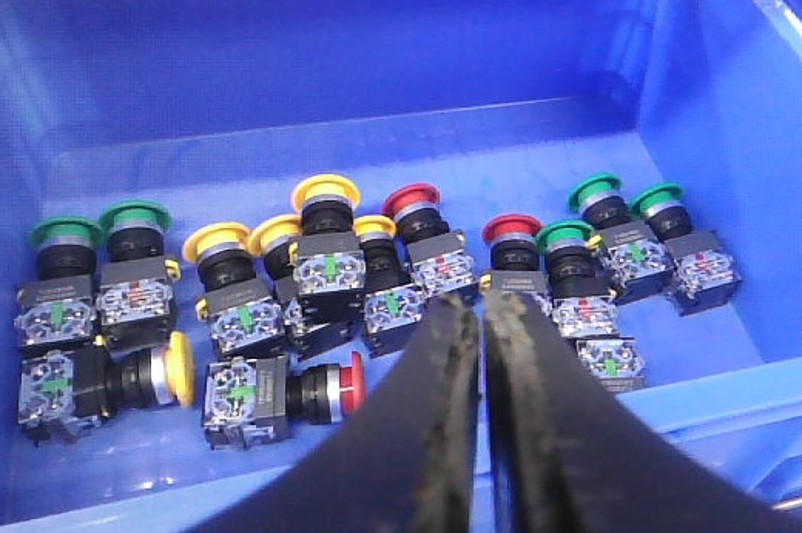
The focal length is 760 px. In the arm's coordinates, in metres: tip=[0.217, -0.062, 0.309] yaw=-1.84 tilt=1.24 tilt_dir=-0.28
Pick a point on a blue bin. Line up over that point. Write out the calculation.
Blue bin: pixel (503, 45)
Spot straight below the gripper: (476, 390)
Gap right in the image ≈ 0.027 m
Gap up in the image ≈ 0.392 m
Image right, in the arm's axes = (cos(yaw), sin(yaw)) = (cos(-1.84), sin(-1.84)) = (-0.266, -0.964)
Image up, in the arm's axes = (-sin(yaw), cos(yaw)) = (0.964, -0.266)
Move = gap right * image right + gap up * image up = 0.027 * (-0.266, -0.964) + 0.392 * (0.964, -0.266) = (0.371, -0.130) m
Goal = tip + move = (0.217, -0.062) + (0.371, -0.130) = (0.588, -0.192) m
Distance to move = sqrt(0.371^2 + (-0.130)^2) = 0.393 m
Lined up to begin with (within 0.02 m)? 0.393 >= 0.02, so no
